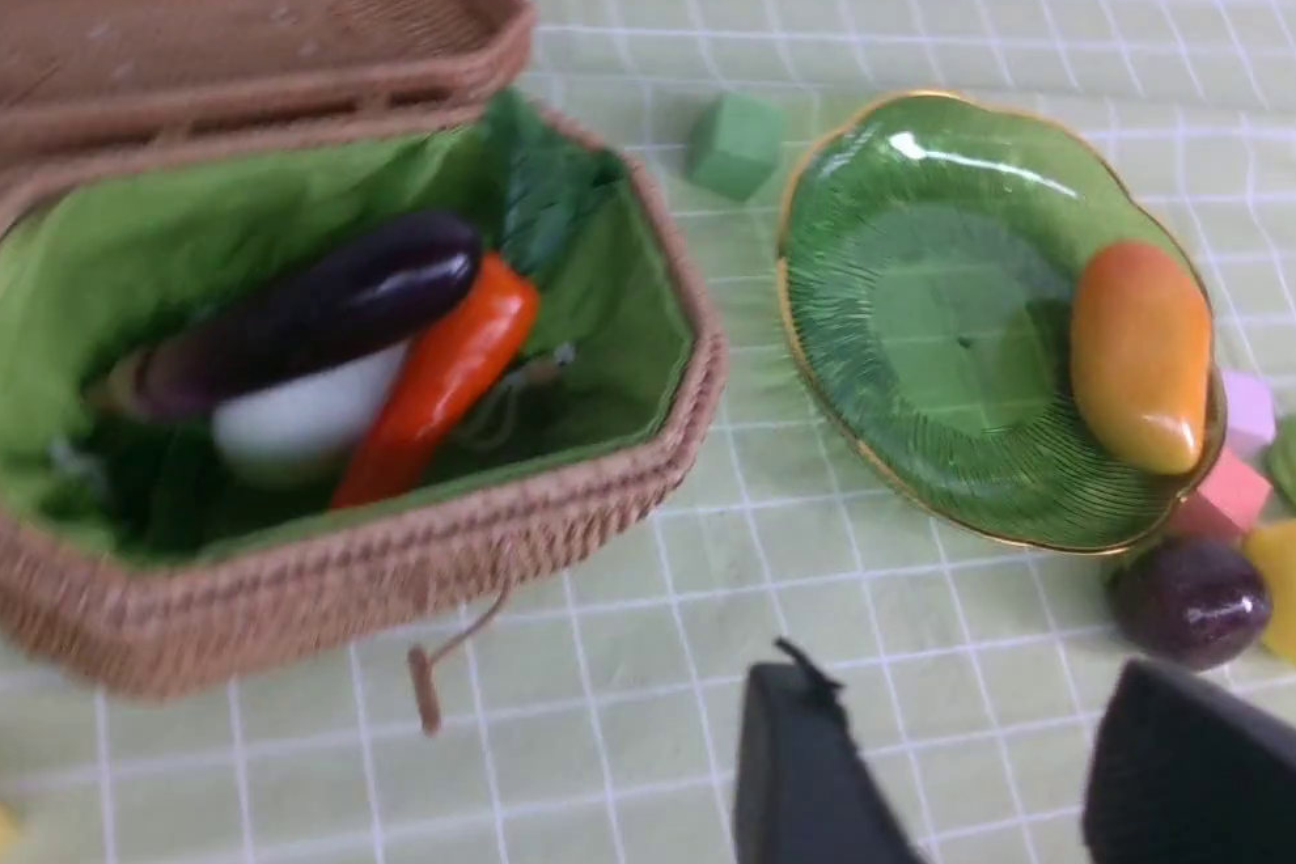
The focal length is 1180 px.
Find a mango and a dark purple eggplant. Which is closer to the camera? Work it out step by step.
Mango: at (1142, 321), depth ≈ 58.0 cm
Dark purple eggplant: at (326, 314), depth ≈ 39.6 cm
Depths: 39.6 < 58.0
Answer: dark purple eggplant
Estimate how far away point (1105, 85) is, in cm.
77.3
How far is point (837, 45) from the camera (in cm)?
71.3
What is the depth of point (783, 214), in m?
0.593
